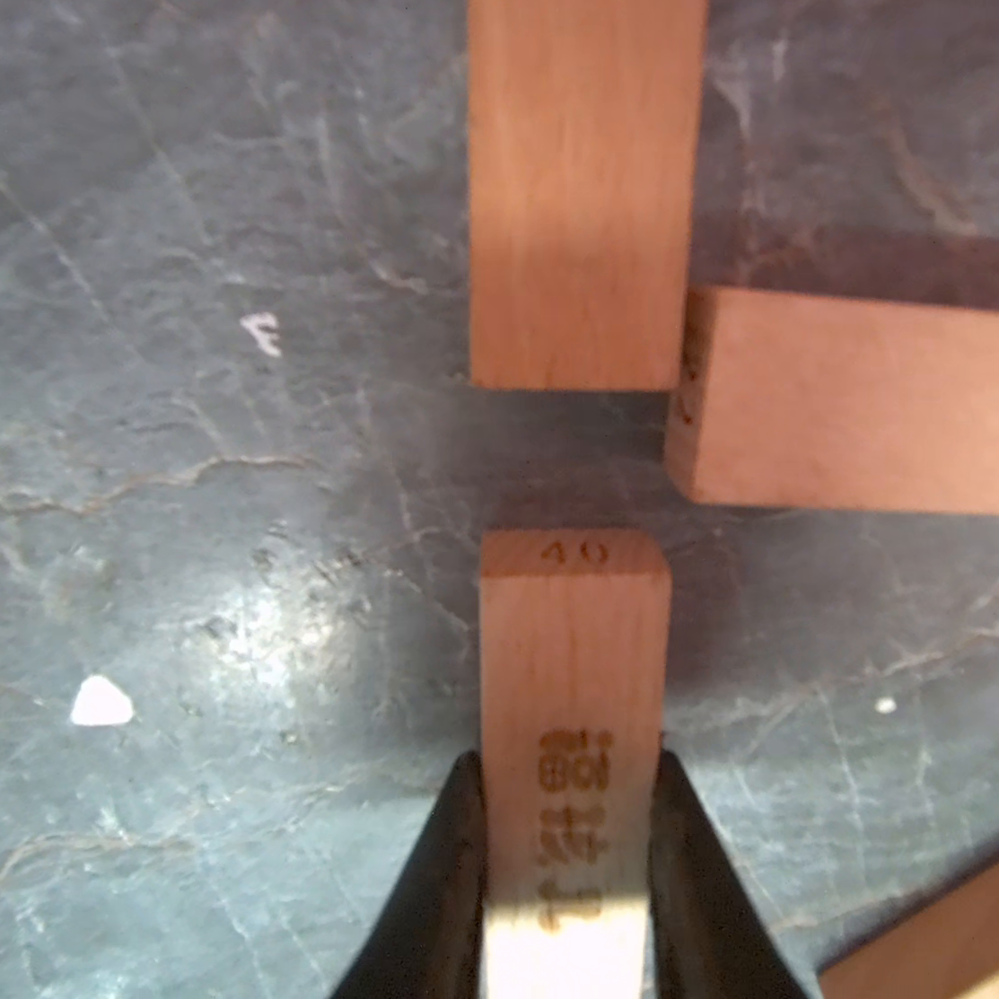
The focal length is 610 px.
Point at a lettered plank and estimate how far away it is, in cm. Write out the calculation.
Pixel: (841, 402)
Opposite edges: (958, 512), (976, 310)
Size in pixels = √((976 - 958)² + (512 - 310)²) = 203 px
Actual size ≈ 2.5 cm
Distance from the camera = focal length · actual size / size in pixels = 610 · 2.5 / 203 = 7.5 cm
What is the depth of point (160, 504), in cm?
8.5
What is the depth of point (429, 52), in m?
0.074
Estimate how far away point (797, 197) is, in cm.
8.2
